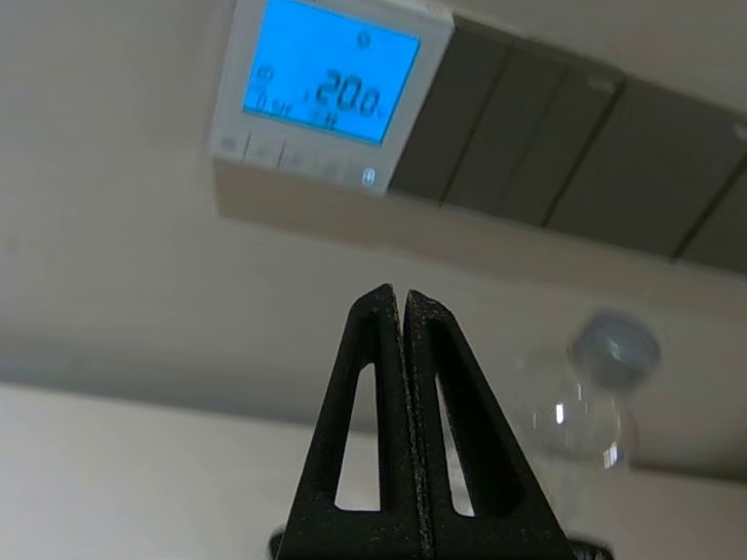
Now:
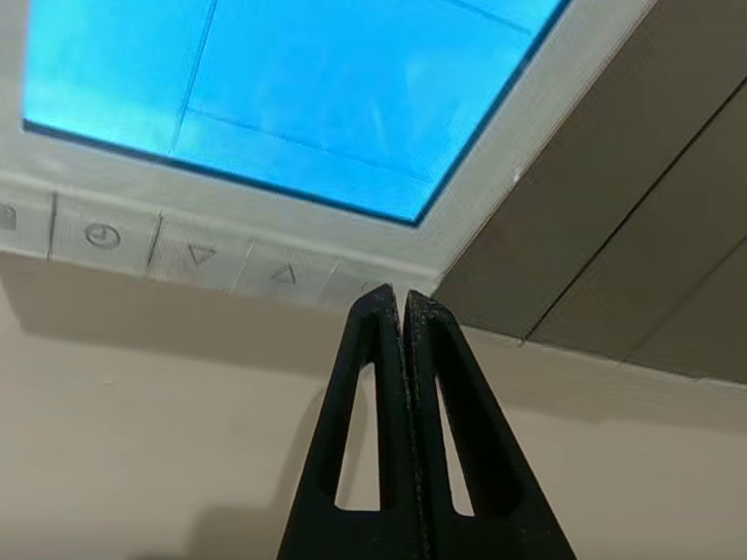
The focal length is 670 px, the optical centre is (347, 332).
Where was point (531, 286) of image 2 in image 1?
[438, 175]
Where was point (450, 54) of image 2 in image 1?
[382, 75]
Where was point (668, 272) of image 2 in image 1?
[500, 166]
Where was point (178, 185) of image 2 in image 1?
[291, 128]
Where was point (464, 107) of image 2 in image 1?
[390, 93]
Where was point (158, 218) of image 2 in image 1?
[284, 142]
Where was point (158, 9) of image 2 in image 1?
[287, 67]
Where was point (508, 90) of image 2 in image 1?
[404, 86]
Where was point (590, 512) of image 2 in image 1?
[534, 365]
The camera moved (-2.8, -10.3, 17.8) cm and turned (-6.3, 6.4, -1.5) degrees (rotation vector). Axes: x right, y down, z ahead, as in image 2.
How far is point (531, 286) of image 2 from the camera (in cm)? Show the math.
Match in image 1: (438, 175)
Lens distortion: small
With the camera's turn undone = (438, 175) rotated by (6.3, -6.4, 1.5) degrees = (369, 98)
Shift in y = 98 - 286 = -188 px
Pixels from centre = 98 - 332 = -234 px
Depth = (focal length * move down - pixels from centre * move ahead) / shift = (670 * (-10.3) - (-234) * 17.8) / (-188) = (-6901 - (-4165.2)) / (-188) = -2735.8 / (-188) = 14.6 cm
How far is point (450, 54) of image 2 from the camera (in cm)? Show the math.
Match in image 1: (382, 75)
Lens distortion: small
With the camera's turn undone = (382, 75) rotated by (6.3, -6.4, 1.5) degrees = (315, -14)
Shift in x = 315 - 450 = -135 px
Pixels from centre = 315 - 347 = -32 px
Depth = (focal length * move right - pixels from centre * move ahead) / shift = (670 * (-2.8) - (-32) * 17.8) / (-135) = (-1876 - (-569.6)) / (-135) = -1306.4 / (-135) = 9.7 cm
